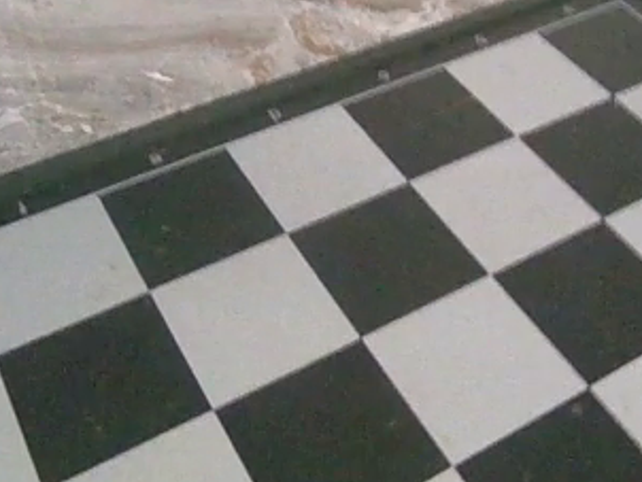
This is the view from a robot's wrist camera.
**depth from camera for pixel 203,69
Answer in cm. No need to be exact.**
Somewhere near 34 centimetres.

**If I drew a straight line from pixel 105,325 to pixel 302,226, how long would it be in cm? No need to be exact.**
Somewhere around 6 centimetres.

**Is pixel 41,226 less than 50 centimetres from the camera? Answer yes or no.**
Yes.

**How far are pixel 324,52 and pixel 203,69 from each other in cm? No need to be exact.**
My estimate is 5 centimetres.

**In terms of distance from the camera, does pixel 632,119 exceed pixel 32,383? Answer yes or no.**
Yes.

